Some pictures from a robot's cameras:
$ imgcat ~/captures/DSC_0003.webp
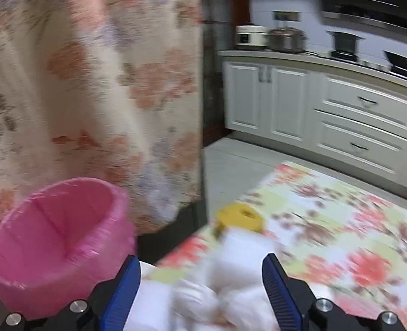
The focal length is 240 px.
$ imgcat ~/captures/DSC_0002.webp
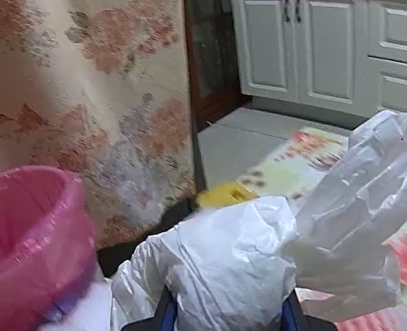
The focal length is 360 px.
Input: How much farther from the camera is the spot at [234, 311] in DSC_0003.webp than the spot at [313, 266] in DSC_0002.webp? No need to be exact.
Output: 80 mm
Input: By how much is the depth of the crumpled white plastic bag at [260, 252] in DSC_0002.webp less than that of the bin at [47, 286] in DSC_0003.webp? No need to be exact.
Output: 92 mm
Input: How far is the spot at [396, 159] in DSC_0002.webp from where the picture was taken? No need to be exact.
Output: ~105 mm
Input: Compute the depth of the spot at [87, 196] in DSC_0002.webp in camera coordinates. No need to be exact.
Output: ~566 mm
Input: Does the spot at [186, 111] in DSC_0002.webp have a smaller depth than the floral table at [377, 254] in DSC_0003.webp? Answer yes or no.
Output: no
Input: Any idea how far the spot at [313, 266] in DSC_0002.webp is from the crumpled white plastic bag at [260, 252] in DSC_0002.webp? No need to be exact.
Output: ~19 mm
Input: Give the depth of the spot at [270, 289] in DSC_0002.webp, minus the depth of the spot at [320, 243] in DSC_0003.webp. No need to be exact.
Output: -215 mm
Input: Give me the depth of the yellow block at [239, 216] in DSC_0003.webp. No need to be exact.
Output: ~333 mm
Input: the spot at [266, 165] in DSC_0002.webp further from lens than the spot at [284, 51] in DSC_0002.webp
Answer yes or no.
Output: no
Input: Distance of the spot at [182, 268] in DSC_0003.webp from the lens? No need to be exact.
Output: ~296 mm
